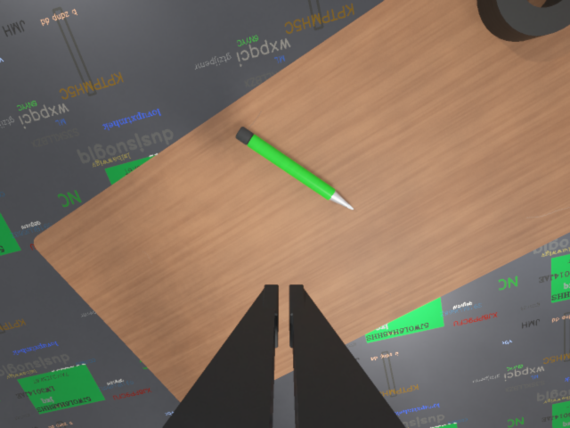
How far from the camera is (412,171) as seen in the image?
0.785 ft

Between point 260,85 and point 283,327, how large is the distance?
0.641ft

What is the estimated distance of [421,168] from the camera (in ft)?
0.783

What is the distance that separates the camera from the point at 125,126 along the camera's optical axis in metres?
0.228

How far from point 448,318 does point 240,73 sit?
0.258 m

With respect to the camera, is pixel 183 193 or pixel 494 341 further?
pixel 494 341

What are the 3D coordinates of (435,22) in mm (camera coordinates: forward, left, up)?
(209, -96, 123)

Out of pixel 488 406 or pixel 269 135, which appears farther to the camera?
pixel 488 406

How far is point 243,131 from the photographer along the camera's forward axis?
0.221 metres

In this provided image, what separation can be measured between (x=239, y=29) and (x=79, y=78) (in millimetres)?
112

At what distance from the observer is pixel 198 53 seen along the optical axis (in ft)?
0.703

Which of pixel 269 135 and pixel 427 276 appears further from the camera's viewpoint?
pixel 427 276

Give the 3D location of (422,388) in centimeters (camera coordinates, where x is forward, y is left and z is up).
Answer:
(30.3, -12.8, -16.2)

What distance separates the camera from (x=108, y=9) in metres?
0.206

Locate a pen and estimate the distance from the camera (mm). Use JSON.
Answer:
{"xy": [289, 166], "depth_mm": 228}

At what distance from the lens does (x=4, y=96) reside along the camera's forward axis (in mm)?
222

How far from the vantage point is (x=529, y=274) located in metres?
0.267

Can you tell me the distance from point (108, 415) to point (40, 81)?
11.63 inches
